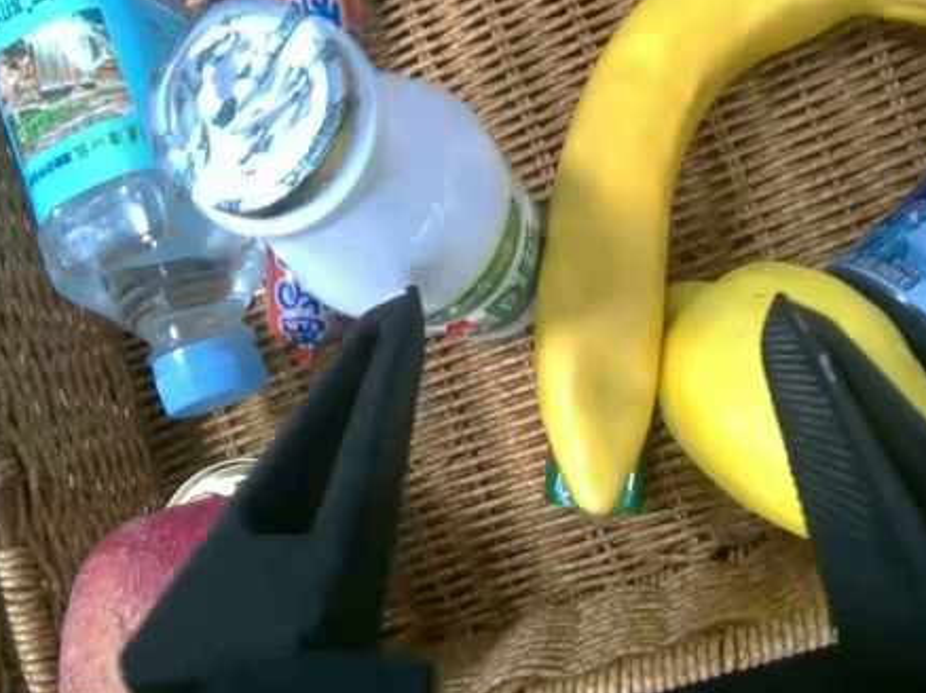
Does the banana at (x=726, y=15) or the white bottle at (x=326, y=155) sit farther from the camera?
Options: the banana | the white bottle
the banana

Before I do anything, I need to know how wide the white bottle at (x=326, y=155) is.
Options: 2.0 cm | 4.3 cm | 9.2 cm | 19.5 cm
4.3 cm

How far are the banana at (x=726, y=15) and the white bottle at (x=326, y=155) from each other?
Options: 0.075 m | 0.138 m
0.138 m

